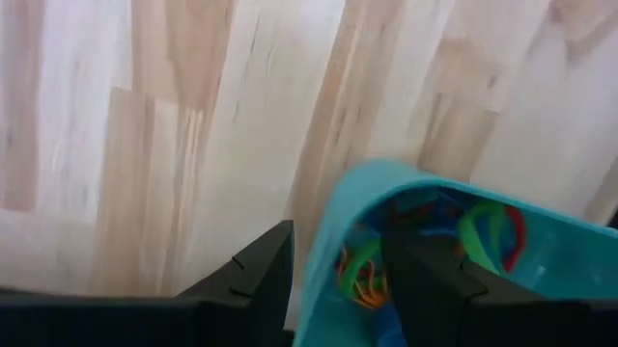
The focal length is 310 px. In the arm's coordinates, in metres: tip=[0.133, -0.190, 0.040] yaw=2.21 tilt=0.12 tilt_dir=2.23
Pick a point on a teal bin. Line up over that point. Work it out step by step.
Teal bin: pixel (565, 269)
Spot straight below the gripper: (320, 180)
Offset right in the image ≈ 0.143 m
Offset up in the image ≈ -0.058 m
Image right, in the arm's axes = (cos(yaw), sin(yaw)) = (cos(2.21), sin(2.21)) = (-0.597, 0.803)
Image up, in the arm's axes = (-sin(yaw), cos(yaw)) = (-0.803, -0.597)
Move = offset right × image right + offset up × image up = 0.143 × (-0.597, 0.803) + (-0.058) × (-0.803, -0.597) = (-0.039, 0.149) m
Target = tip + move = (0.133, -0.190) + (-0.039, 0.149) = (0.094, -0.041) m
Length of the move = √((-0.039)² + 0.149²) = 0.154 m
Lined up before moving (within 0.02 m)? 0.154 ≥ 0.02, so no
